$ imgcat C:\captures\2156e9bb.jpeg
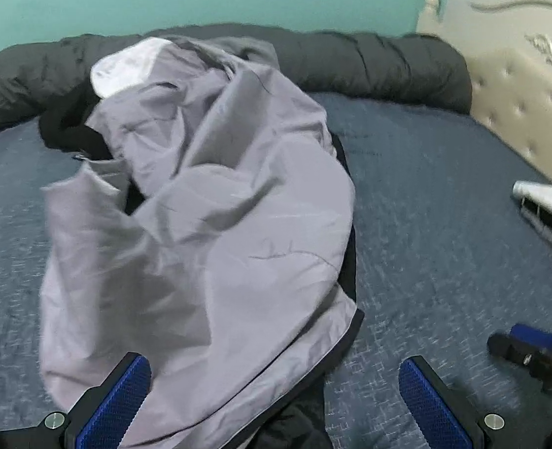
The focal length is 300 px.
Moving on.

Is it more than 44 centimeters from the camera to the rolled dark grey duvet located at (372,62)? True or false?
true
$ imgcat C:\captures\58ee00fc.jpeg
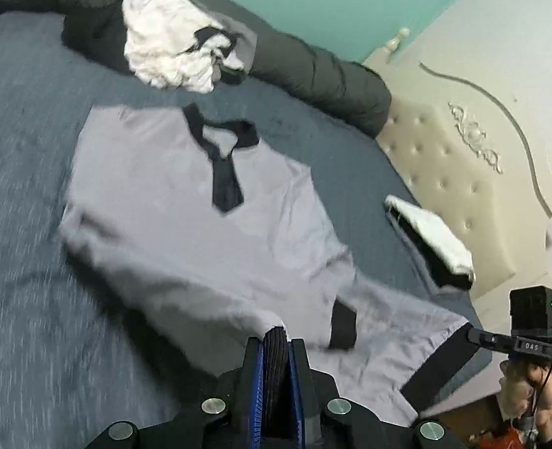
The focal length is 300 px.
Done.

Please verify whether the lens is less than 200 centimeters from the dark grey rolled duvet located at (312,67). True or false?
true
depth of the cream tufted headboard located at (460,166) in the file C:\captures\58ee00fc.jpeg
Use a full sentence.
In camera coordinates, the cream tufted headboard located at (460,166) in the file C:\captures\58ee00fc.jpeg has a depth of 100.7 centimeters.
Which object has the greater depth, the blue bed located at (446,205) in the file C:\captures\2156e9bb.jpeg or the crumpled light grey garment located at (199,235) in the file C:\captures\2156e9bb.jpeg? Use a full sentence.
Of the blue bed located at (446,205) in the file C:\captures\2156e9bb.jpeg and the crumpled light grey garment located at (199,235) in the file C:\captures\2156e9bb.jpeg, the more distant from the viewpoint is the blue bed.
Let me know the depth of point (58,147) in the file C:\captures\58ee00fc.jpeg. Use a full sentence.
From the lens, point (58,147) in the file C:\captures\58ee00fc.jpeg is about 34.2 centimeters away.
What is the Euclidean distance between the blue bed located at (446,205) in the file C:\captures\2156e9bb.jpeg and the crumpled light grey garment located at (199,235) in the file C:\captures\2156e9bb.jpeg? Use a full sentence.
The direct distance between the blue bed located at (446,205) in the file C:\captures\2156e9bb.jpeg and the crumpled light grey garment located at (199,235) in the file C:\captures\2156e9bb.jpeg works out to 42.1 centimeters.
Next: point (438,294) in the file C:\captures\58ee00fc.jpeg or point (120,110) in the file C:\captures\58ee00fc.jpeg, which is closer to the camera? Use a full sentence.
Point (438,294) in the file C:\captures\58ee00fc.jpeg and point (120,110) in the file C:\captures\58ee00fc.jpeg differ in depth, and the closer of them is point (120,110) in the file C:\captures\58ee00fc.jpeg.
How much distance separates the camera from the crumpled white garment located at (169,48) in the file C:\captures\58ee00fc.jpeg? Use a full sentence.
The distance between the camera and the crumpled white garment located at (169,48) in the file C:\captures\58ee00fc.jpeg comes out to 61.4 centimeters.
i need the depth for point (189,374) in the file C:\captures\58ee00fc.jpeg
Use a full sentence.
Judging by eye, point (189,374) in the file C:\captures\58ee00fc.jpeg is 28.5 centimeters from the camera.
